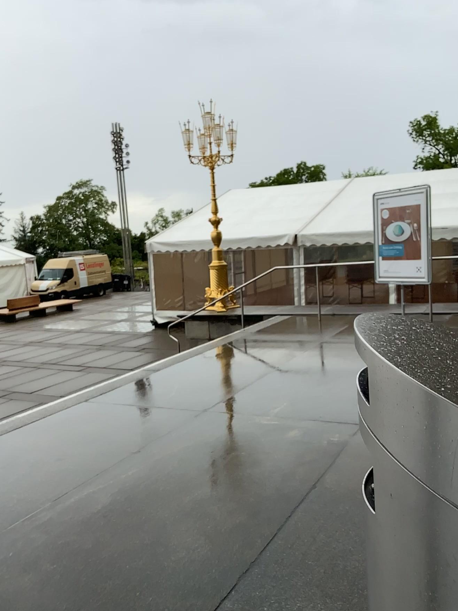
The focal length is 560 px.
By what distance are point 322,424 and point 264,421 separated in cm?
44

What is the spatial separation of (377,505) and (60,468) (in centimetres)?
312

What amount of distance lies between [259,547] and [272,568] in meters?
0.18

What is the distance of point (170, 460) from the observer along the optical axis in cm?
370

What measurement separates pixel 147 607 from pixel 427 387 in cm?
192

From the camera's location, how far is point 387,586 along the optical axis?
0.86 m

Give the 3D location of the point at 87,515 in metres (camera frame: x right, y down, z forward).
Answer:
(-0.77, 1.15, 3.03)

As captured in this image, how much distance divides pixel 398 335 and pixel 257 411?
3.68 meters

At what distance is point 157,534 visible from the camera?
2794mm

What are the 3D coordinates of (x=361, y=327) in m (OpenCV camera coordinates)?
(0.24, 0.04, 1.00)

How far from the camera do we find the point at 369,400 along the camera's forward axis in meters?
0.89

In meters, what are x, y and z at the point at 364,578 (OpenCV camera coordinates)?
(0.56, 1.13, 2.30)

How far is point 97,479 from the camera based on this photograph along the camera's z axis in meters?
3.49

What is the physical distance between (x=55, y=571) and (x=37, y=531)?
0.41 meters

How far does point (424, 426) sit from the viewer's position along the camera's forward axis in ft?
2.53

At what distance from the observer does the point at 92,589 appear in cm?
238

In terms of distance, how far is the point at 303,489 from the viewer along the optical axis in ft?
10.4

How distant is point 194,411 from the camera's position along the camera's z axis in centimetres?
470
